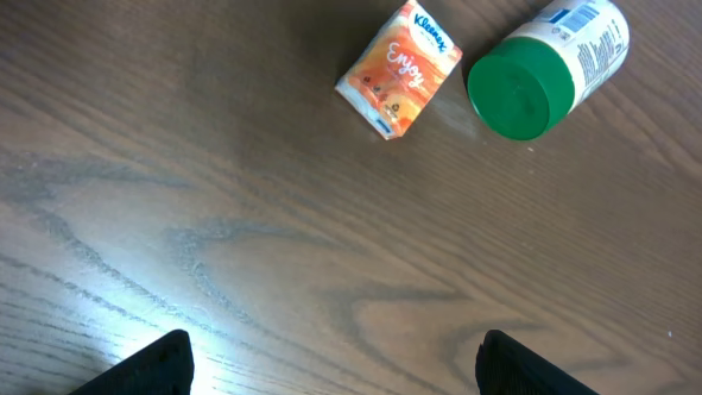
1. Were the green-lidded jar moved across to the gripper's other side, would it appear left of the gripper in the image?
yes
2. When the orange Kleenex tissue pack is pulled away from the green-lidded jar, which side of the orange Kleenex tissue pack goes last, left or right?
right
